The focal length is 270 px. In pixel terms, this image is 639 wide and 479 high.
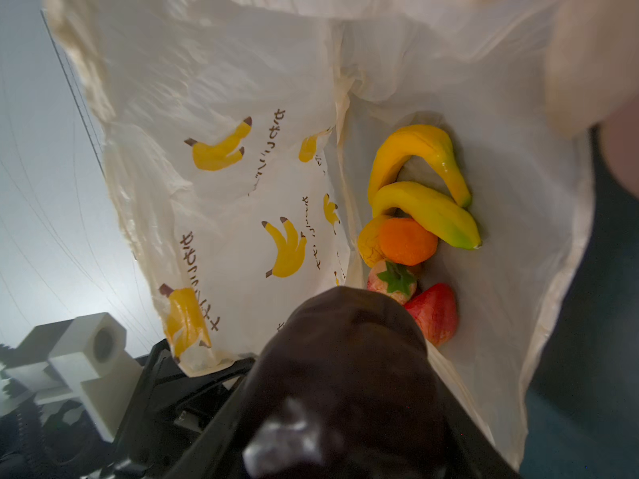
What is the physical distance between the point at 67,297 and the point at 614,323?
0.93 meters

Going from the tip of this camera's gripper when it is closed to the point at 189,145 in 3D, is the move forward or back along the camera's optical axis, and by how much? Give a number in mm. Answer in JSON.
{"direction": "forward", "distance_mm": 60}

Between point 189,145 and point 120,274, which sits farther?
point 120,274

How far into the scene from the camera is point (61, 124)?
21.05 inches

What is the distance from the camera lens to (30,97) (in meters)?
0.51

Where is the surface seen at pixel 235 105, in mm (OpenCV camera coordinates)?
(-51, -76, 164)

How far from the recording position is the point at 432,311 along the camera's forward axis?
0.843 feet

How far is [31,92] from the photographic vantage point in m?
0.51

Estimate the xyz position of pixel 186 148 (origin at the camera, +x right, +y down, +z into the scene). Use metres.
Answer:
(-0.075, -0.048, 0.155)

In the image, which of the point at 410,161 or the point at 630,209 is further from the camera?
the point at 410,161

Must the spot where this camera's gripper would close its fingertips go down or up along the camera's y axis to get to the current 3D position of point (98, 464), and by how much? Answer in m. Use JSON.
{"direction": "down", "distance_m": 0.103}

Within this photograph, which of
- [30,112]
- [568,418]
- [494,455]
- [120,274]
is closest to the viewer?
[494,455]

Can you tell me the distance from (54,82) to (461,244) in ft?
2.37

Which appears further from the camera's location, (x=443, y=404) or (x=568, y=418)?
(x=568, y=418)

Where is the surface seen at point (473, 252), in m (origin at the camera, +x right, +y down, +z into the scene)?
(0.132, 0.011, 0.225)

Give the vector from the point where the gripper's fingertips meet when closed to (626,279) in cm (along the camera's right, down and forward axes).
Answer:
(14.6, -3.1, 3.0)

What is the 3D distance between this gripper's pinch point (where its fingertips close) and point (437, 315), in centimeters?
19.5

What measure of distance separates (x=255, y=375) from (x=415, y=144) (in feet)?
0.74

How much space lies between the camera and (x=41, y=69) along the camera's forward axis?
19.58 inches

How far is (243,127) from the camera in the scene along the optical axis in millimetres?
180

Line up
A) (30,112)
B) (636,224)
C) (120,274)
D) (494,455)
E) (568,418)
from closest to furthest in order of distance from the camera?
(494,455) → (636,224) → (568,418) → (30,112) → (120,274)

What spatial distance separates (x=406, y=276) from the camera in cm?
28.2

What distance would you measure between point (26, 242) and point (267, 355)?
32.07 inches

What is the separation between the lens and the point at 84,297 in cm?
68.0

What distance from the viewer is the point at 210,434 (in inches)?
2.49

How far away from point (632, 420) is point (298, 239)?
25.1 cm

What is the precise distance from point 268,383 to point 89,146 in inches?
27.43
